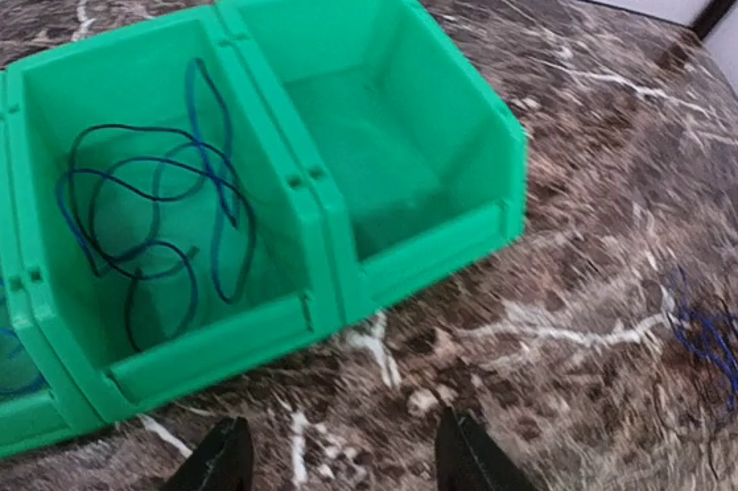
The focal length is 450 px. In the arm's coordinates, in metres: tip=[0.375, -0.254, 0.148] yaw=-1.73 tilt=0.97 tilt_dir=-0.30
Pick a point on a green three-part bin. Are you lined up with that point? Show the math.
Green three-part bin: at (379, 152)
Spot straight below the gripper: (293, 438)
Gap right in the picture ≈ 0.051 m
Gap up in the picture ≈ 0.175 m
Picture right, in the arm's axes = (cos(yaw), sin(yaw)) = (cos(-1.73), sin(-1.73)) = (-0.159, -0.987)
Picture up, in the arm's axes = (-sin(yaw), cos(yaw)) = (0.987, -0.159)
Move = gap right × picture right + gap up × picture up = 0.051 × (-0.159, -0.987) + 0.175 × (0.987, -0.159) = (0.165, -0.078) m
Goal = tip + move = (0.375, -0.254) + (0.165, -0.078) = (0.540, -0.332) m
Distance to move = √(0.165² + (-0.078)²) = 0.183 m
Lined up (within 0.02 m)? 0.183 ≥ 0.02, so no
